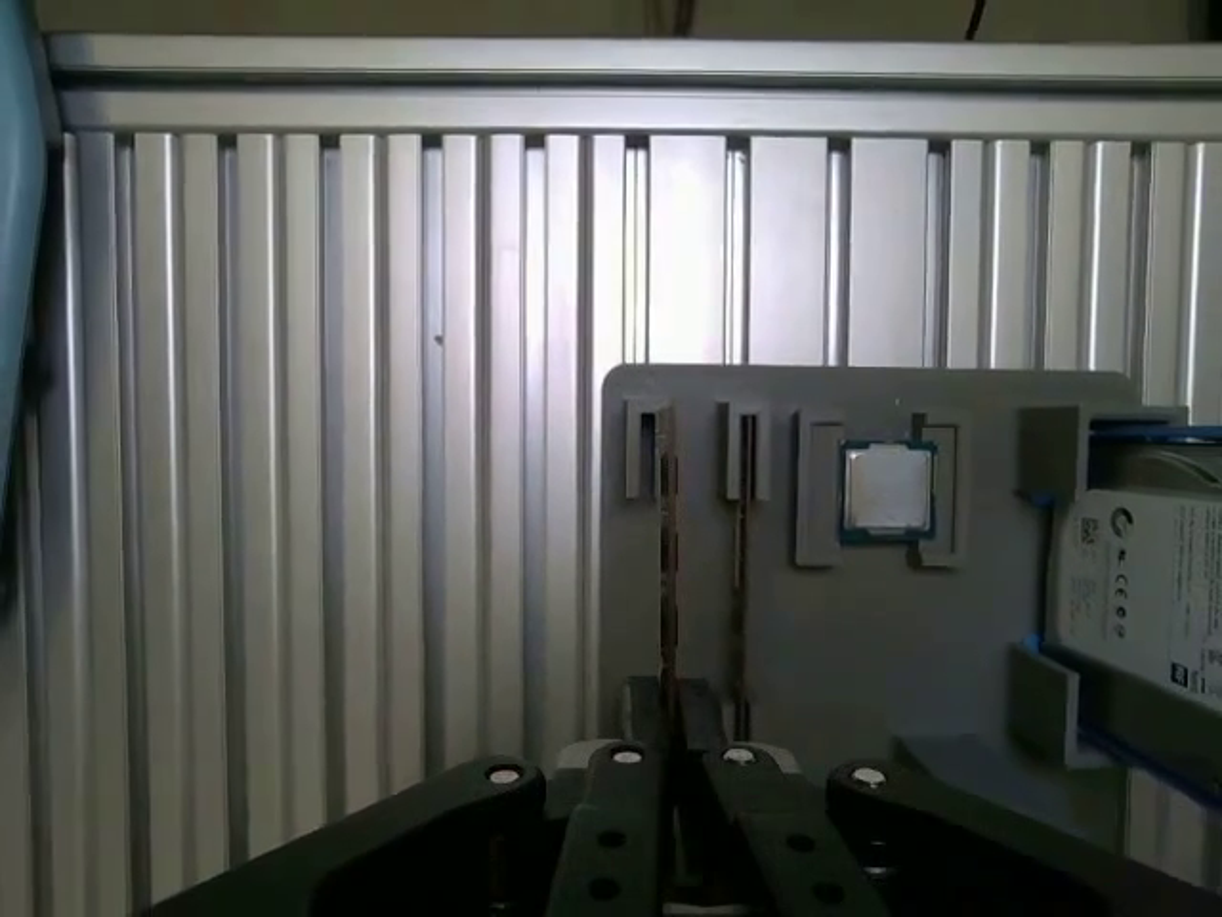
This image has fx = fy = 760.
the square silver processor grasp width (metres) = 0.032
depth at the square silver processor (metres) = 0.276
